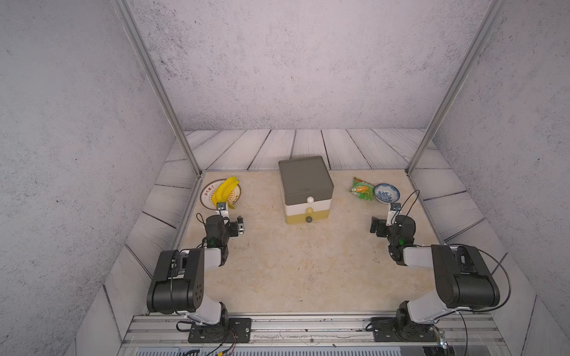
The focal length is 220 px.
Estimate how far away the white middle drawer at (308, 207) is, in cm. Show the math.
Physical size ≈ 20.1 cm
Endpoints: (285, 210), (332, 204)
Size in pixels = sqrt((332 - 285)^2 + (210 - 204)^2) = 47 px
Depth = focal length * physical size / size in pixels = 220 * 20.1 / 47 = 94.1 cm
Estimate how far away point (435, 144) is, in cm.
106.2
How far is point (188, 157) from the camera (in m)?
1.17
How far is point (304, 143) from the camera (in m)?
1.14
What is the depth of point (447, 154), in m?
0.98
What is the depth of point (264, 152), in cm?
118.7
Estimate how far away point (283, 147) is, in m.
1.16
